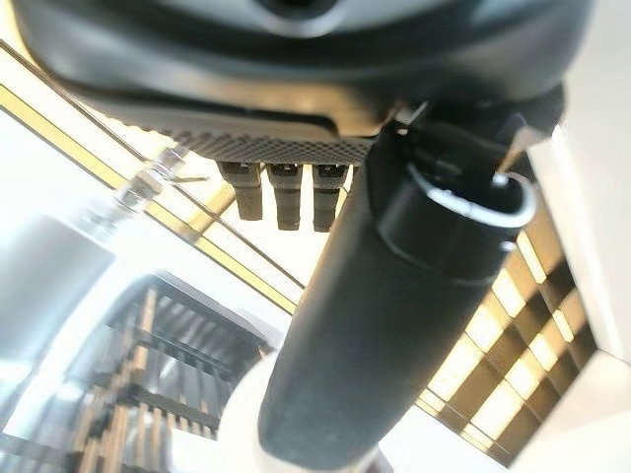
- Guess how far the point at 380,142 is from the lens. Reply in plain English.
- About 6.0 cm from the camera.
- 2.4 cm — is the point at 370,94 closer than that to the camera?
- nope
- Can you tell how far the point at 127,210 is from the camera? Reply in plain English.
- 40.3 cm, roughly.
